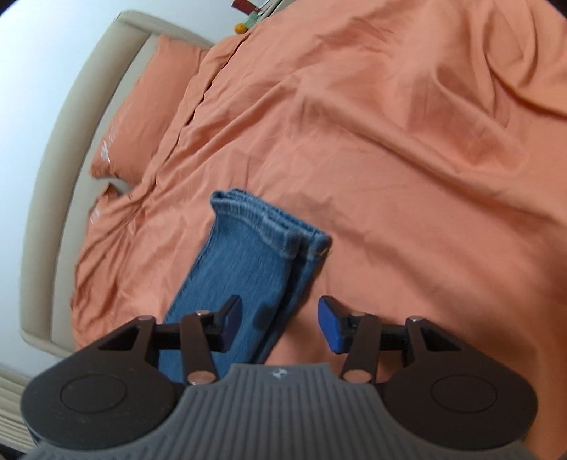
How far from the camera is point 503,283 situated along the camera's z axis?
76 millimetres

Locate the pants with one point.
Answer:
(248, 255)

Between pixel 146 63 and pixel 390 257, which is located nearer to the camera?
pixel 390 257

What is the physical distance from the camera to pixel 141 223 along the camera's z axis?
0.690 m

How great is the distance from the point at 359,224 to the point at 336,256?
0.023 meters

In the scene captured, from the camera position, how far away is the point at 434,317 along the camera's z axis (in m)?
0.097

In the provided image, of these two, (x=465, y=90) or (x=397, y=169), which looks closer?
(x=465, y=90)

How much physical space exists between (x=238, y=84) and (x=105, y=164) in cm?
82.2

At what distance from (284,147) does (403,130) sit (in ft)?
0.433

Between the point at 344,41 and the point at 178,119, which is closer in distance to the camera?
the point at 344,41

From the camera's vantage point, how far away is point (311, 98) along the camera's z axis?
0.176 metres

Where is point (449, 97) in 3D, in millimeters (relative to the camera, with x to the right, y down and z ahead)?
(74, -62, 88)

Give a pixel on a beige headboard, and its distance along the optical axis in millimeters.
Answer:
(60, 149), 877 millimeters

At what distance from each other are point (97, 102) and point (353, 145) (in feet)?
4.251

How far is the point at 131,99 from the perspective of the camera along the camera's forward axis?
2.739 feet

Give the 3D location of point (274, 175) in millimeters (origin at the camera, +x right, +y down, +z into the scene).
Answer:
(-6, -54, 230)

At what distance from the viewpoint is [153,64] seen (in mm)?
826

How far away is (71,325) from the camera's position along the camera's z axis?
3.562 ft

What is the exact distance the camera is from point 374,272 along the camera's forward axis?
131 millimetres
